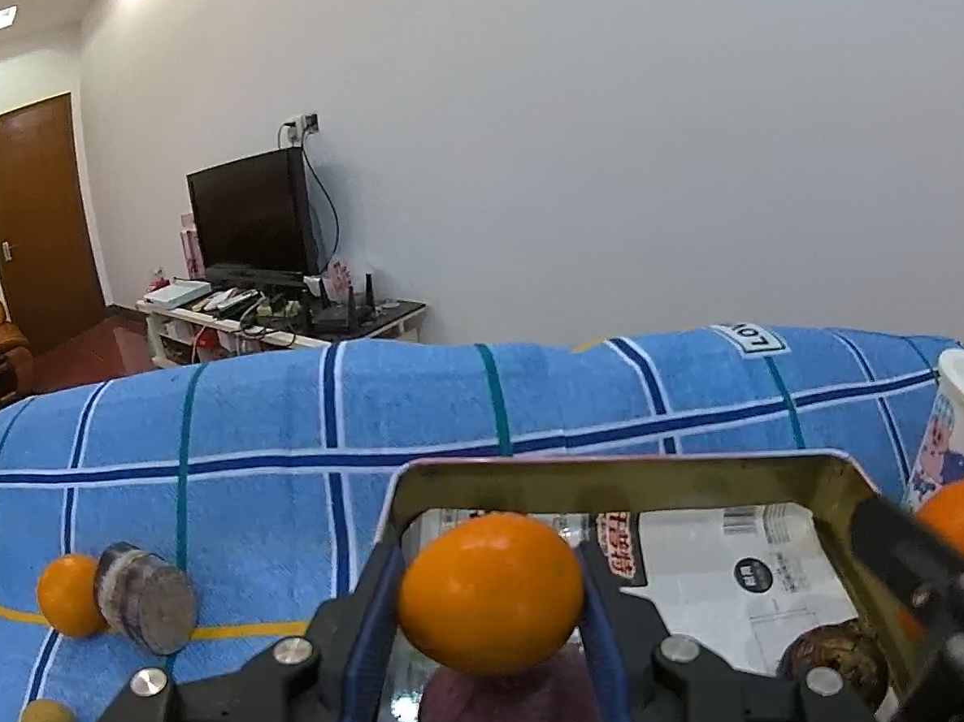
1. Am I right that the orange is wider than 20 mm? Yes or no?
yes
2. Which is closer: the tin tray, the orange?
the orange
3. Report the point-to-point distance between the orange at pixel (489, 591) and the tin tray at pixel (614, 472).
roughly 115 mm
